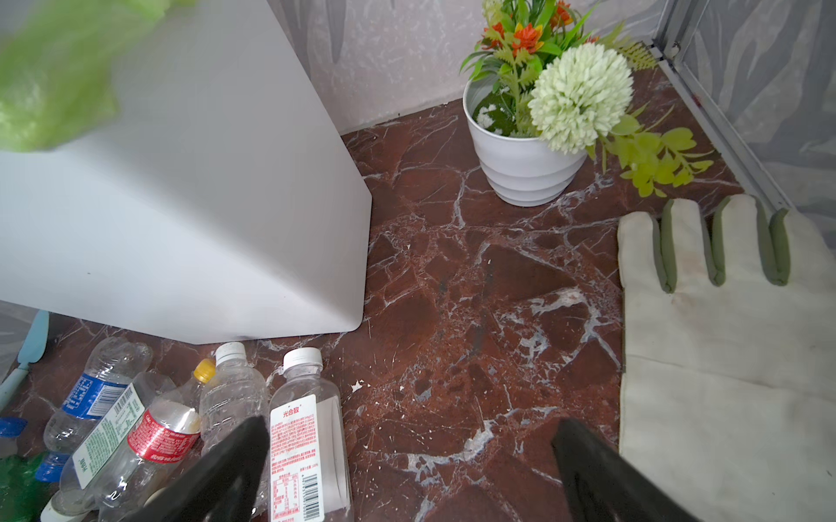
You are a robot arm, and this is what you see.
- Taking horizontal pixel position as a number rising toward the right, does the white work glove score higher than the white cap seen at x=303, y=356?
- yes
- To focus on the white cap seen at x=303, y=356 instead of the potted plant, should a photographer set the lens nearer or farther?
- farther
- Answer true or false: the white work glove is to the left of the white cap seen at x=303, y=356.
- false
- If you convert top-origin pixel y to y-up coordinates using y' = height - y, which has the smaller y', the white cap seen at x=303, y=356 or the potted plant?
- the white cap
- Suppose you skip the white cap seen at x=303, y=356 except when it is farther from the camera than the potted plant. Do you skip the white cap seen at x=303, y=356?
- no
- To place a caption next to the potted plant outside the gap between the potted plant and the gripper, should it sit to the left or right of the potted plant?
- right
